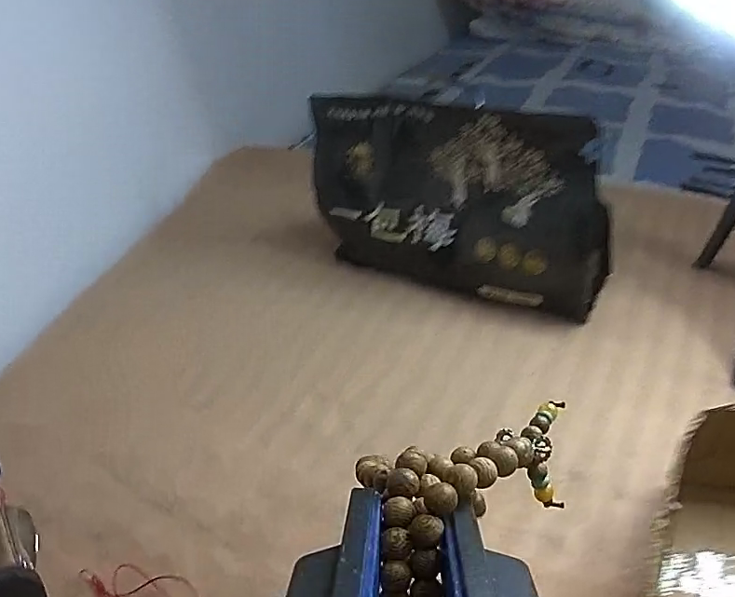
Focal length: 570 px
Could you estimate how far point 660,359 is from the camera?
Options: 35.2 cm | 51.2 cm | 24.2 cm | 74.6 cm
35.2 cm

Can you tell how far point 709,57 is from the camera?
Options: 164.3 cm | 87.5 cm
87.5 cm

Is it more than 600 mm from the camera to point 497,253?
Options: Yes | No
No

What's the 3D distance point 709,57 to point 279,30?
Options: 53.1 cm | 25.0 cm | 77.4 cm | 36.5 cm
77.4 cm

